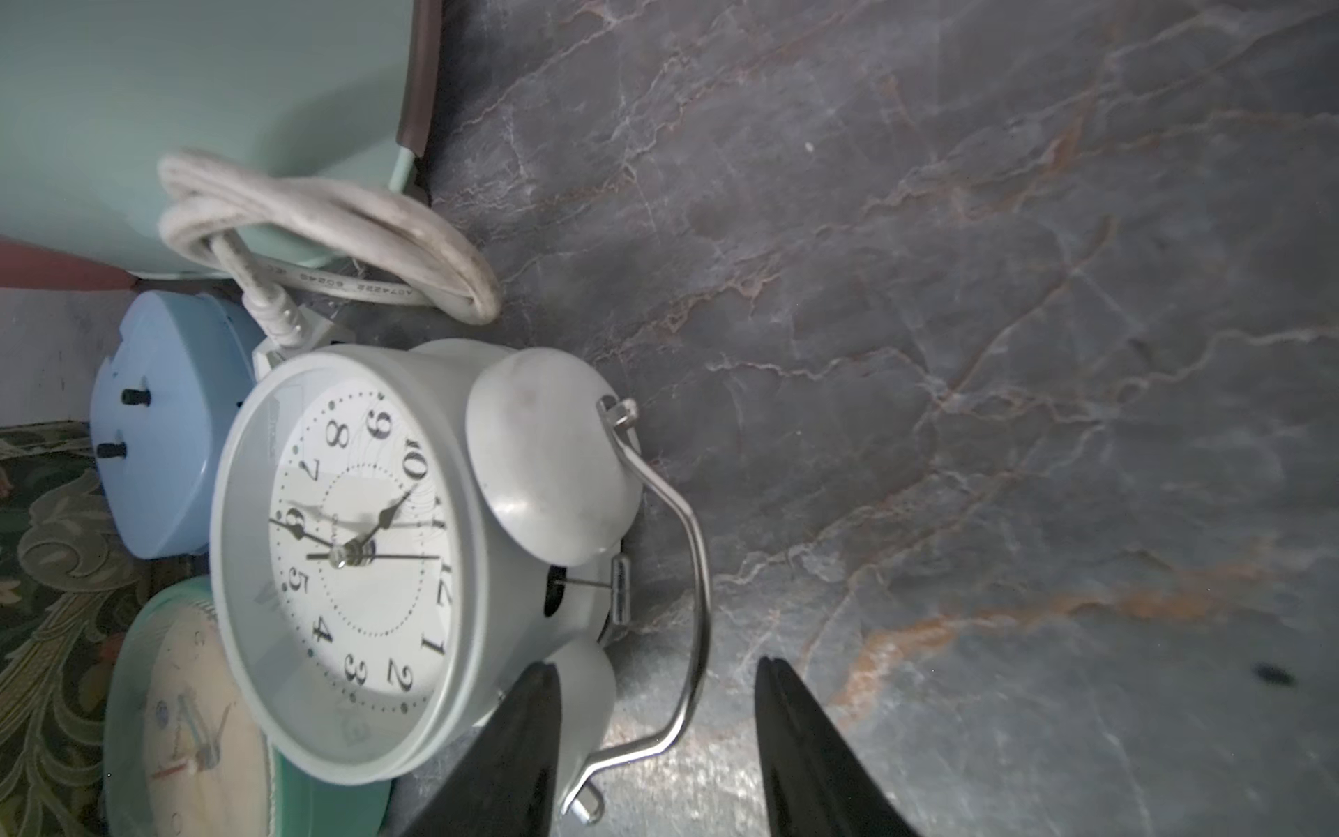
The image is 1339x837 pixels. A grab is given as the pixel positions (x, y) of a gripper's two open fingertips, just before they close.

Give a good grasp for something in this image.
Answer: [[441, 592], [529, 661]]

